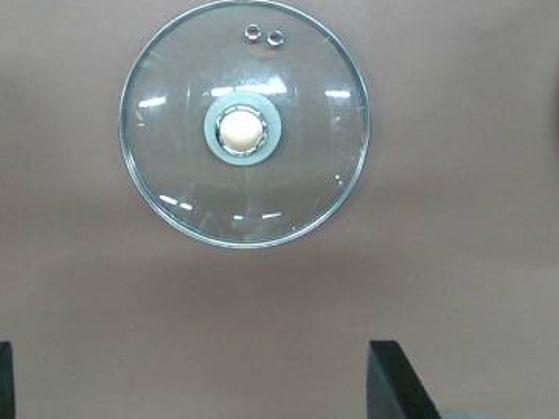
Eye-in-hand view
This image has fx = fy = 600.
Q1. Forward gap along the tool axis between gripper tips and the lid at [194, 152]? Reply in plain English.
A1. The gripper's remaining advance to be level with the lid at [194, 152] is 41.7 centimetres.

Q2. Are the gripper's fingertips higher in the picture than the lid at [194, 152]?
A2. No.

